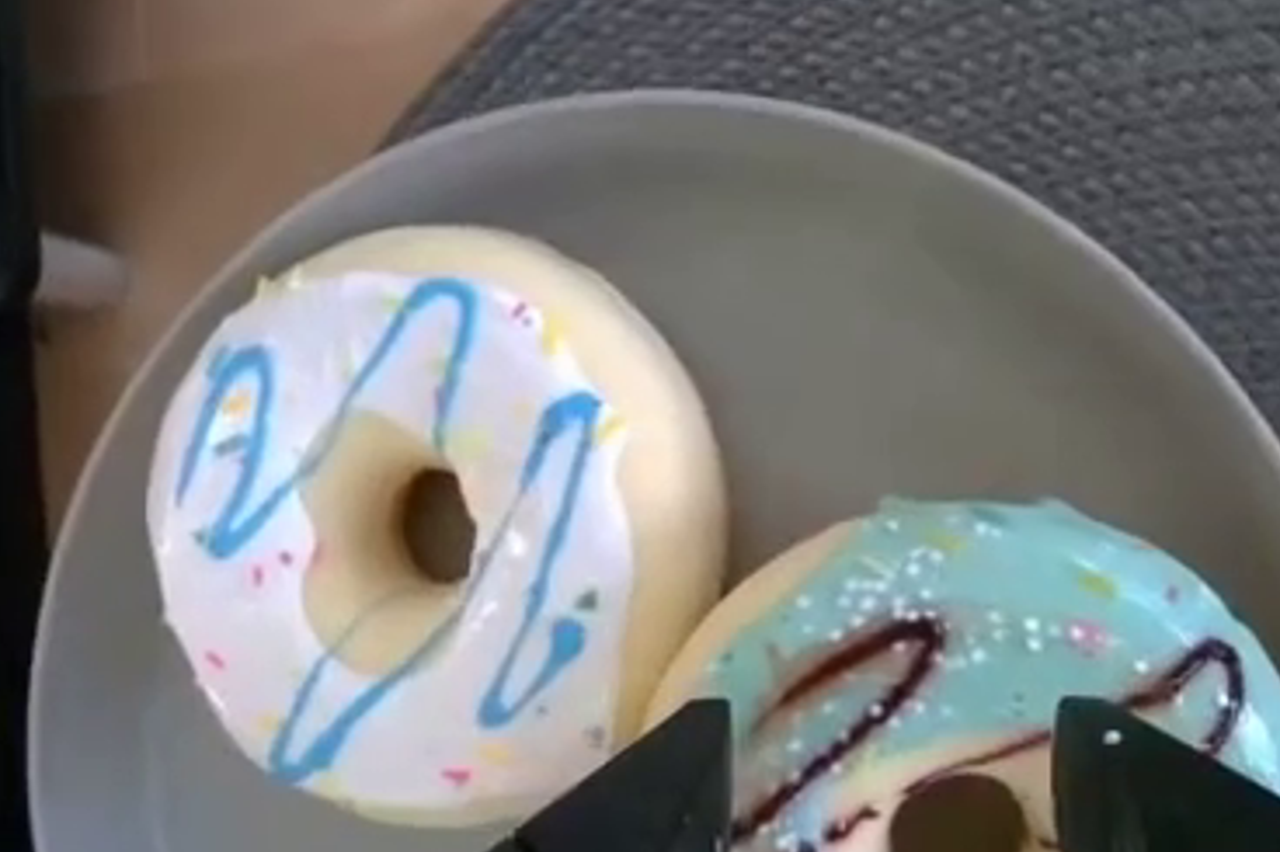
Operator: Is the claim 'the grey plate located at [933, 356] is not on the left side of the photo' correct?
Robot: yes
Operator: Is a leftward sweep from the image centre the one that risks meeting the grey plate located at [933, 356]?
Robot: no
